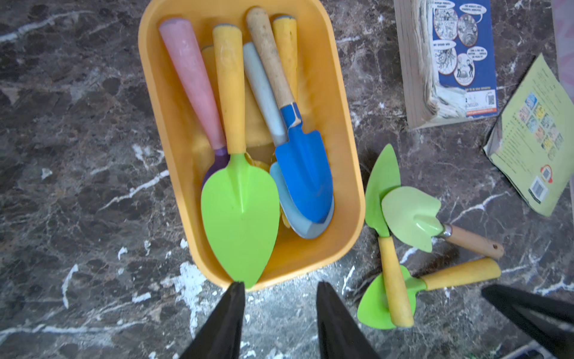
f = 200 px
Planning a pinch grasp: is the yellow handle at x=228, y=41 narrower than the 5 cm finger gap?
[A] Yes [B] No
Answer:
A
